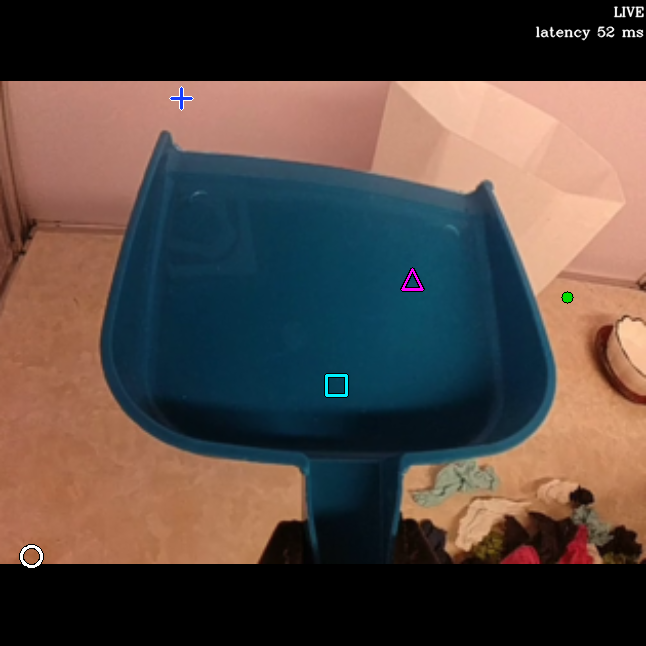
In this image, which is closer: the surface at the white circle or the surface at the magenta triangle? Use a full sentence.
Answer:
The nearer to the camera, of the surface at the white circle and the surface at the magenta triangle, is the surface at the magenta triangle.
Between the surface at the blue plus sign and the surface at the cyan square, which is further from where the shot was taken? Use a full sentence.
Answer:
Depth comparison of the surface at the cyan square and the surface at the blue plus sign: the farther is the surface at the blue plus sign.
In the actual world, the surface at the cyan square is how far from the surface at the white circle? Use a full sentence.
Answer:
A string stretched from the surface at the cyan square to the surface at the white circle would measure 34.2 cm.
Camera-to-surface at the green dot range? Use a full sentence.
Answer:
From where the picture was taken, the surface at the green dot is about 69.7 cm away.
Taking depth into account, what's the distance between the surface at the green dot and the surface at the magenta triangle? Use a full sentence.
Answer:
The distance from the surface at the green dot to the surface at the magenta triangle is 68.1 cm.
